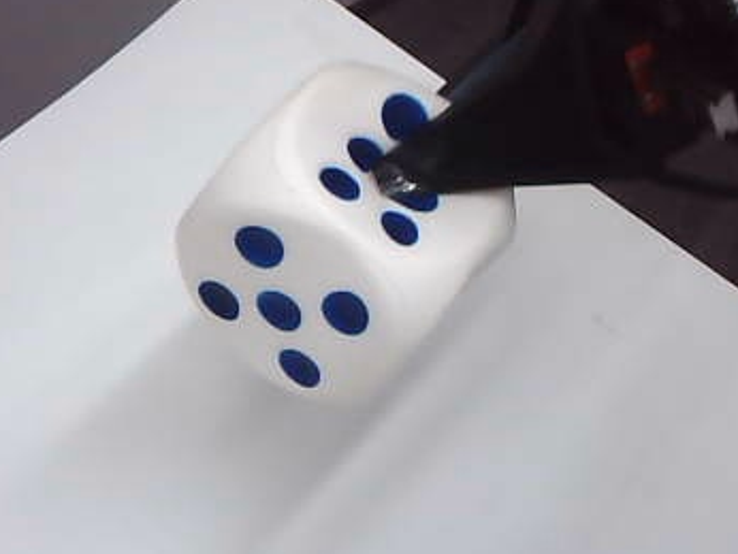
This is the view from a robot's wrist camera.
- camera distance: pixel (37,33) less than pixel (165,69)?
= No
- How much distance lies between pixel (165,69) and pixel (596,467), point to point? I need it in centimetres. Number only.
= 30.3
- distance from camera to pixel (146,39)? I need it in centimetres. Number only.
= 53.2
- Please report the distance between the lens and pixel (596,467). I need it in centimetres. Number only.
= 44.7
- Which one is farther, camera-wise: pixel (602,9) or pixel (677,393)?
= pixel (677,393)
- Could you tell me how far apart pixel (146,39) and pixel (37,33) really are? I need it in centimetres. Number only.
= 50.8
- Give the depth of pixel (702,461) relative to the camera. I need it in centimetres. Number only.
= 46.7
